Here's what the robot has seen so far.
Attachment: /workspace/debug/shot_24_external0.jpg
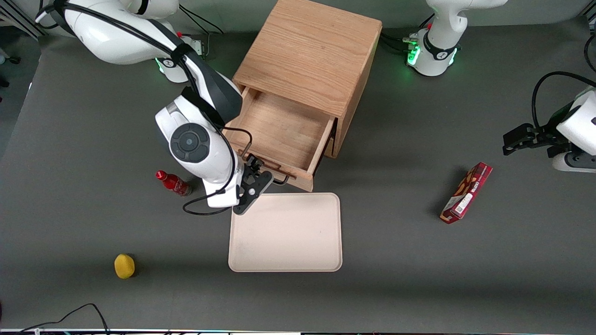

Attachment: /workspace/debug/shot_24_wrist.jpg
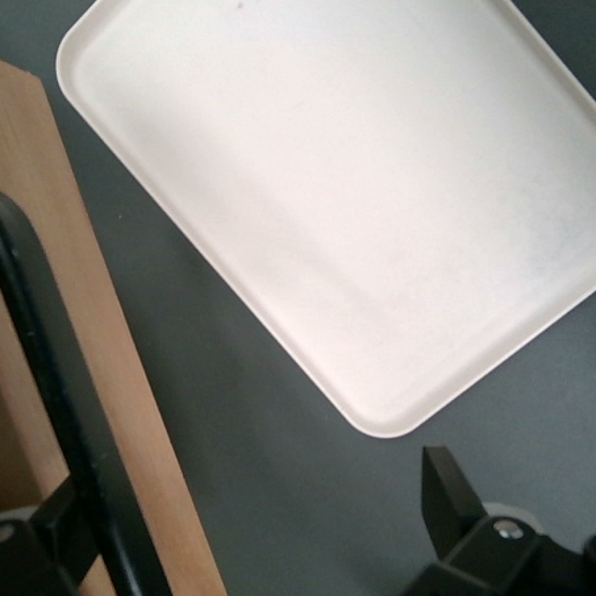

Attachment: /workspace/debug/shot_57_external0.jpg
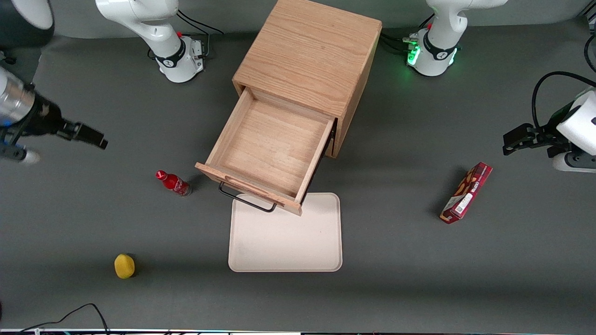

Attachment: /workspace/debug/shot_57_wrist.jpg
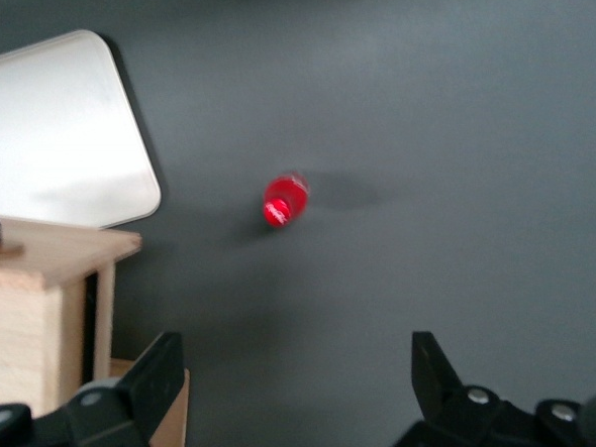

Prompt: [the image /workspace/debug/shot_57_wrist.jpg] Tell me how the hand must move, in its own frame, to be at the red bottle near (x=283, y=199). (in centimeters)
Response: 2.8 to the left, 2.7 up, 25.9 forward

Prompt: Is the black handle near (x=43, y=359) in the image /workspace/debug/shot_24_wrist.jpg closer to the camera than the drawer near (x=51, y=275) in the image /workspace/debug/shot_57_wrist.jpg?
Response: Yes

